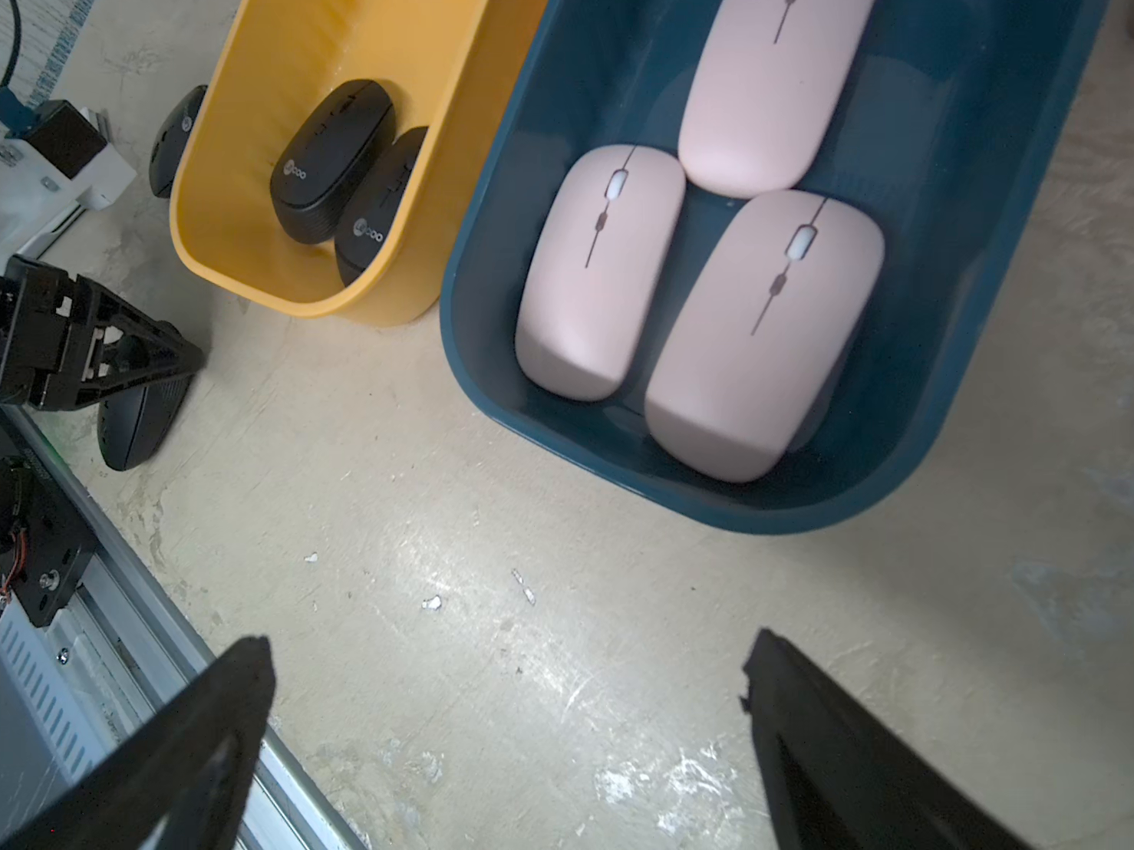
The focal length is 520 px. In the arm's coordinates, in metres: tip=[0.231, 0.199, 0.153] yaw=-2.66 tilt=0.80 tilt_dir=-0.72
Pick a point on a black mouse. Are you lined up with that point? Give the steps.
Black mouse: pixel (344, 135)
Where the gripper would land if lowered straight down: (623, 600)
Error right in the image ~ -0.141 m
Error up in the image ~ 0.231 m
Image right, in the arm's axes = (cos(yaw), sin(yaw)) = (cos(-2.66), sin(-2.66)) = (-0.886, -0.463)
Image up, in the arm's axes = (-sin(yaw), cos(yaw)) = (0.463, -0.886)
Move = error right * image right + error up * image up = -0.141 * (-0.886, -0.463) + 0.231 * (0.463, -0.886) = (0.232, -0.139) m
New position = tip + move = (0.231, 0.199) + (0.232, -0.139) = (0.463, 0.060) m
Distance to move = sqrt(0.232**2 + (-0.139)**2) = 0.270 m
Lined up (within 0.02 m)? 0.270 >= 0.02, so no
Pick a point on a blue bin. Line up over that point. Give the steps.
Blue bin: pixel (989, 8)
Where the gripper would land if lowered straight down: (623, 600)
Error right in the image ~ 0.155 m
Error up in the image ~ 0.211 m
Image right, in the arm's axes = (cos(yaw), sin(yaw)) = (cos(-2.66), sin(-2.66)) = (-0.886, -0.463)
Image up, in the arm's axes = (-sin(yaw), cos(yaw)) = (0.463, -0.886)
Move = error right * image right + error up * image up = 0.155 * (-0.886, -0.463) + 0.211 * (0.463, -0.886) = (-0.040, -0.259) m
New position = tip + move = (0.231, 0.199) + (-0.040, -0.259) = (0.191, -0.060) m
Distance to move = sqrt((-0.040)**2 + (-0.259)**2) = 0.262 m
Lined up to begin with (within 0.02 m)? 0.262 >= 0.02, so no
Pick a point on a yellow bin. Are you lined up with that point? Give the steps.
Yellow bin: pixel (411, 11)
Where the gripper would land if lowered straight down: (623, 600)
Error right in the image ~ -0.113 m
Error up in the image ~ 0.322 m
Image right, in the arm's axes = (cos(yaw), sin(yaw)) = (cos(-2.66), sin(-2.66)) = (-0.886, -0.463)
Image up, in the arm's axes = (-sin(yaw), cos(yaw)) = (0.463, -0.886)
Move = error right * image right + error up * image up = -0.113 * (-0.886, -0.463) + 0.322 * (0.463, -0.886) = (0.249, -0.233) m
New position = tip + move = (0.231, 0.199) + (0.249, -0.233) = (0.480, -0.034) m
Distance to move = sqrt(0.249**2 + (-0.233)**2) = 0.341 m
Lined up (within 0.02 m)? 0.341 >= 0.02, so no
